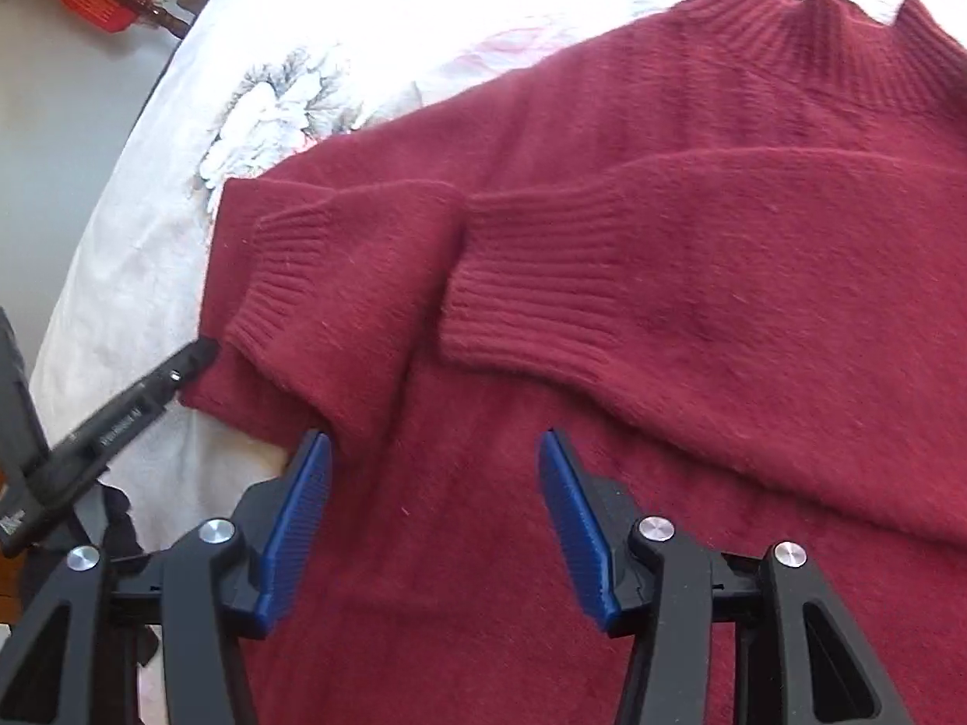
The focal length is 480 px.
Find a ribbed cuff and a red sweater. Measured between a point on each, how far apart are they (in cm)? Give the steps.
Ribbed cuff: pixel (532, 298), depth ~ 17.4 cm
Red sweater: pixel (747, 242), depth ~ 13.7 cm
Gap in the image plane ~ 7.4 cm
Depth gap = 17.4 - 13.7 = 3.7 cm
Total distance = sqrt(gap in the image plane**2 + depth gap**2) = sqrt(7.4**2 + 3.7**2) = 8.3 cm
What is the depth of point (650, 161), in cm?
16.4
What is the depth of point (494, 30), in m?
0.25
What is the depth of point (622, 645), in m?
0.12
